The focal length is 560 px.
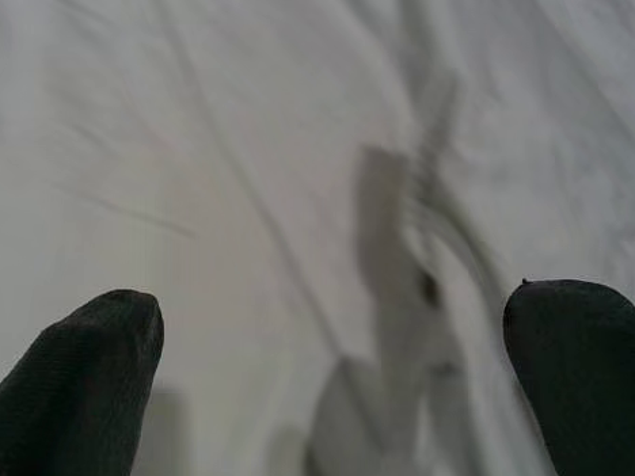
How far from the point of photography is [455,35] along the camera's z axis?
21.6 centimetres

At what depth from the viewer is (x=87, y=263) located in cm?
17.8

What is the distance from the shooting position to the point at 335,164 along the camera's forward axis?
7.69 inches

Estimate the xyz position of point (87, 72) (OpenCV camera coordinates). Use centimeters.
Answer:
(-8.5, -6.1, 19.9)

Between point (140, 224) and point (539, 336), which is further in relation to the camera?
point (140, 224)

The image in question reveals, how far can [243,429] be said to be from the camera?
0.166m

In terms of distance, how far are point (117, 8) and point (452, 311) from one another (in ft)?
0.550

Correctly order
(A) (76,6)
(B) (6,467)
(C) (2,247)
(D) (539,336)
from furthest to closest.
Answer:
(A) (76,6)
(C) (2,247)
(D) (539,336)
(B) (6,467)

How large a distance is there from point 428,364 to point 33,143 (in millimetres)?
154

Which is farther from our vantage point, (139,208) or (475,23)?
(475,23)

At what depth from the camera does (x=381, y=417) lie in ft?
0.539

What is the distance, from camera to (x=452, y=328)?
177 mm

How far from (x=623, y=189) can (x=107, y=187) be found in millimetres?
187

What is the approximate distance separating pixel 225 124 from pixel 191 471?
0.118m

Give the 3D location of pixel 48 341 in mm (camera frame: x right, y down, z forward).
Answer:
(-37, 14, 72)

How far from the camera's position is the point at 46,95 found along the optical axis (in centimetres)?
19.5

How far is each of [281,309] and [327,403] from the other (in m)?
0.033

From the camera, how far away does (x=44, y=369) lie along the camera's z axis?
6.7 cm

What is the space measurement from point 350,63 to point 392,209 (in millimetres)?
61

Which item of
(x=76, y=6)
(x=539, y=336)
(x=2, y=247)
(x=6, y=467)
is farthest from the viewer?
(x=76, y=6)

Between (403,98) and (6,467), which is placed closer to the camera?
(6,467)

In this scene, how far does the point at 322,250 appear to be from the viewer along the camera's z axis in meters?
0.185

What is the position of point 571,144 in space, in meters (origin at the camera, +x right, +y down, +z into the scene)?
(0.096, -0.035, 0.210)
